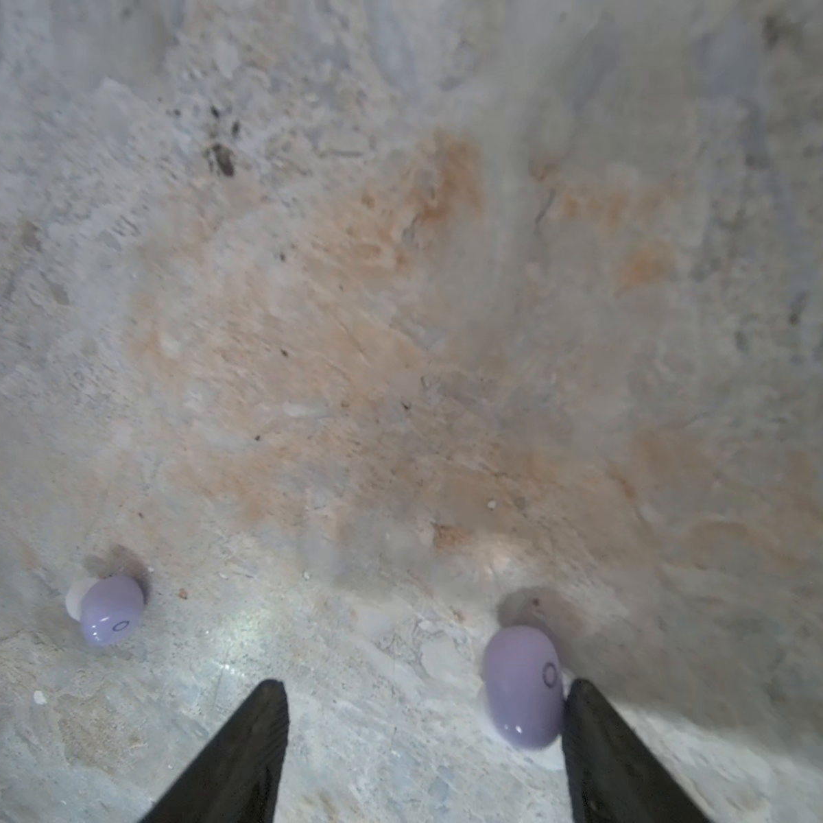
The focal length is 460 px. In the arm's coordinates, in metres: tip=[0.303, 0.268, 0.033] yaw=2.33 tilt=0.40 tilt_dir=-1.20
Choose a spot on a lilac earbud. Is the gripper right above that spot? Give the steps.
Lilac earbud: at (524, 675)
Going straight down, the gripper lands at: (437, 648)
Gap right in the picture: about 0.021 m
Gap up in the picture: about 0.008 m, ignoring height (the point only appears below the landing spot because of the viewpoint)
Picture right, in the arm's axes = (cos(yaw), sin(yaw)) = (cos(2.33), sin(2.33)) = (-0.688, 0.725)
Picture up, in the arm's axes = (-sin(yaw), cos(yaw)) = (-0.725, -0.688)
Move = gap right * picture right + gap up * picture up = 0.021 * (-0.688, 0.725) + 0.008 * (-0.725, -0.688) = (-0.020, 0.010) m
Target = tip + move = (0.303, 0.268) + (-0.020, 0.010) = (0.283, 0.278) m
Distance to move = sqrt((-0.020)^2 + 0.010^2) = 0.022 m
Lined up (within 0.02 m)? 0.022 >= 0.02, so no
